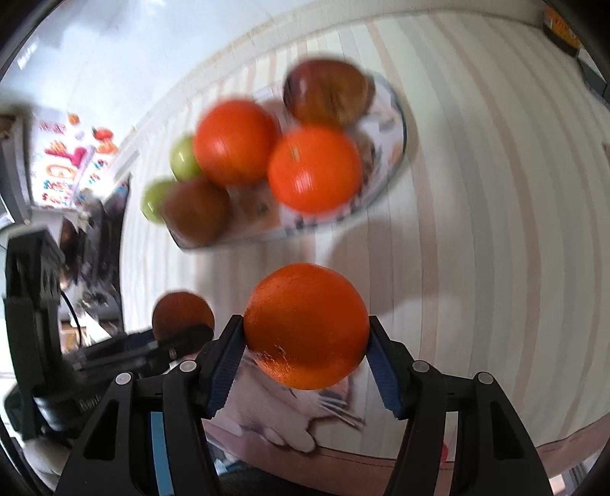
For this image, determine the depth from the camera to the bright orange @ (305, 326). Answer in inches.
3.8 in
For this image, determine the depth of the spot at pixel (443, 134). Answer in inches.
5.5 in
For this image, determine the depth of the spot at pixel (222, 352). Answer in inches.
3.3 in
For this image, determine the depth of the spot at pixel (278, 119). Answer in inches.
8.0 in
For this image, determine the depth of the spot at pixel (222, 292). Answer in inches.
9.3 in
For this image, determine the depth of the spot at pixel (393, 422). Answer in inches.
5.7 in
